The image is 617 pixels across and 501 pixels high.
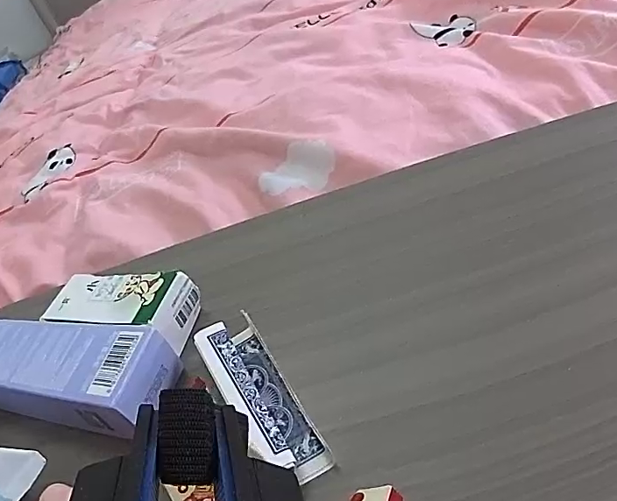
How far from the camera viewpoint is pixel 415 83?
1.612ft

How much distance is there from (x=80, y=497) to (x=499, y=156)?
0.27 meters

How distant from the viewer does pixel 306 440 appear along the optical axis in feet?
0.62

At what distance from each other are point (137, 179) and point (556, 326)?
1.579 feet

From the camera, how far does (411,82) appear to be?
0.49 metres

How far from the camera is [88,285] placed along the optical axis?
0.27 metres

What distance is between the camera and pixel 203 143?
1.822 feet

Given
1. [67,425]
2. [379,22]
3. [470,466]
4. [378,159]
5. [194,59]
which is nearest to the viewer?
[470,466]

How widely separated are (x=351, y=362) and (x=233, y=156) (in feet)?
1.13

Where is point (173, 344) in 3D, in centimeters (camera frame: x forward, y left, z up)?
(23.9, 6.2, -4.3)

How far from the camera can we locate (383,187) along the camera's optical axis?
297mm

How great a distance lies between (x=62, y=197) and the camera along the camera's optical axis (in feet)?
1.97

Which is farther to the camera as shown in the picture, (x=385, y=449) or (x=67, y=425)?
(x=67, y=425)

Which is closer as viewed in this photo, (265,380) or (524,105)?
(265,380)

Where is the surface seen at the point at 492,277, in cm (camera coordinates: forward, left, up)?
(22.8, -8.2, -1.0)

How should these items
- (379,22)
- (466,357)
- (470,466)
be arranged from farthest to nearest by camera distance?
(379,22) > (466,357) > (470,466)

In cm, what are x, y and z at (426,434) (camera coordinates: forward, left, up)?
(18.5, -4.5, -6.5)

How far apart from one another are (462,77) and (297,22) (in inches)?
15.93

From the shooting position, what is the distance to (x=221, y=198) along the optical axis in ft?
1.60

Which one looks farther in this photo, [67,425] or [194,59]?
[194,59]

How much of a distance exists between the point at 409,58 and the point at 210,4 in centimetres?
74.2

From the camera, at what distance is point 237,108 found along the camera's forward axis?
594mm

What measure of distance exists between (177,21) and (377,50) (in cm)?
71.8
